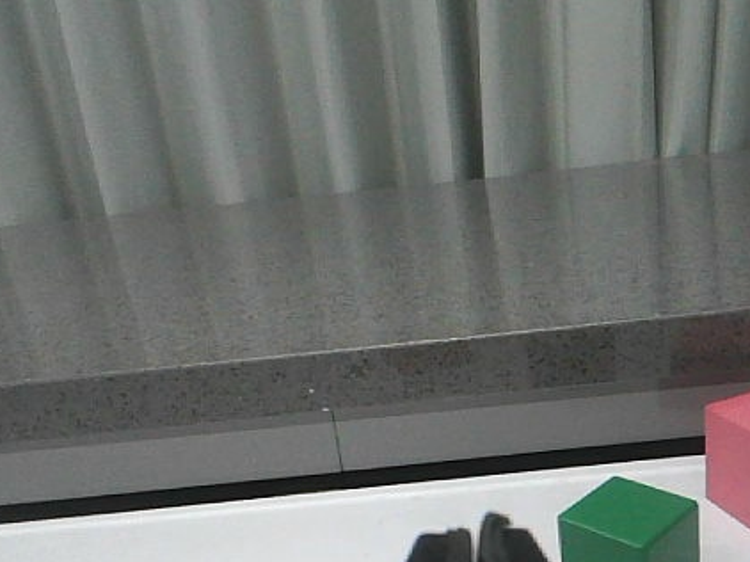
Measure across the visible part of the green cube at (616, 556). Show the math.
Actual size: about 6.4 cm
Edges: (563, 558), (698, 553)
Apparent size = sqrt((698 - 563)^2 + (558 - 553)^2) = 135 px
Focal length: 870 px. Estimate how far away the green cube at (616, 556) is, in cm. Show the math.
Depth = focal length * actual size / apparent size = 870 * 6.4 / 135 = 41.2 cm
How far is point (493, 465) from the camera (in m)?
0.578
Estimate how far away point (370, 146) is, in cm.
114.4
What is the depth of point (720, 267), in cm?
61.0
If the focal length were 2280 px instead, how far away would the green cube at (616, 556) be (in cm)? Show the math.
Depth = focal length * actual size / apparent size = 2280 * 6.4 / 135 = 108.1 cm
